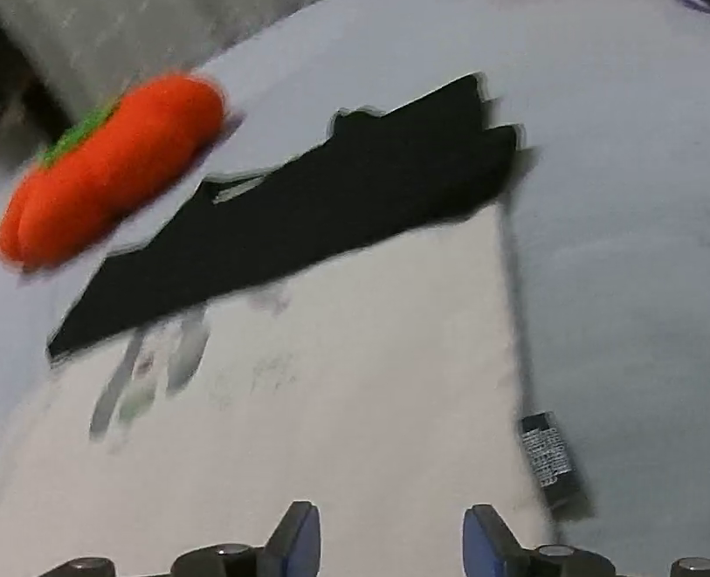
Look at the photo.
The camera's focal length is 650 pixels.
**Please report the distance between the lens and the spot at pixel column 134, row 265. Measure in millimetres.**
Approximately 558 mm

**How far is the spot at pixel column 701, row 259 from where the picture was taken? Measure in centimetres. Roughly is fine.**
Approximately 25 cm

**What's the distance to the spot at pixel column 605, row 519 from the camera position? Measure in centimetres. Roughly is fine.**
Approximately 18 cm

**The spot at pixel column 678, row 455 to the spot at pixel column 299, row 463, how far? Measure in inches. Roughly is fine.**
Approximately 6 in

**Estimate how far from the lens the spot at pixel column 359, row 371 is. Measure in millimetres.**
Approximately 300 mm

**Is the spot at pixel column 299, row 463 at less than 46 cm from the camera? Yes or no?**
Yes

